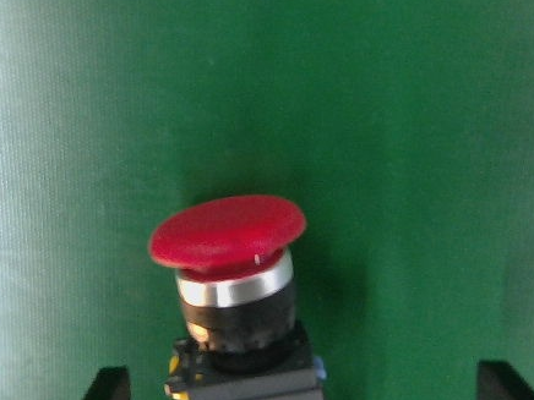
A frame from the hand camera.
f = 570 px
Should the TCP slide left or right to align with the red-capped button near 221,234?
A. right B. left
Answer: B
